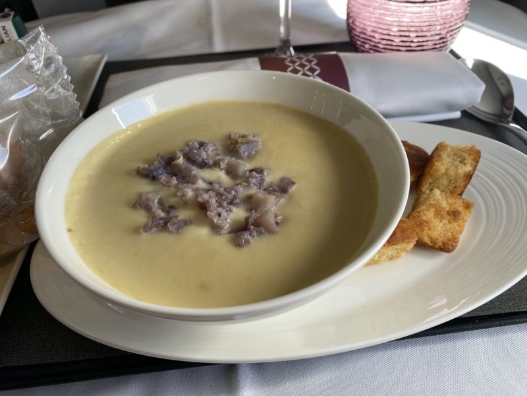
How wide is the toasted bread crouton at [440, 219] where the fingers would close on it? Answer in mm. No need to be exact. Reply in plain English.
It measures about 24 millimetres.
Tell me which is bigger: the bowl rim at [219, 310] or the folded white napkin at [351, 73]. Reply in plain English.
The folded white napkin comes out bigger.
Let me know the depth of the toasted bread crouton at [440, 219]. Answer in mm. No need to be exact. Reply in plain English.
About 330 millimetres from the camera.
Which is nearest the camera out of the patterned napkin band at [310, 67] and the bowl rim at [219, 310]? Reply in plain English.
The bowl rim is closer.
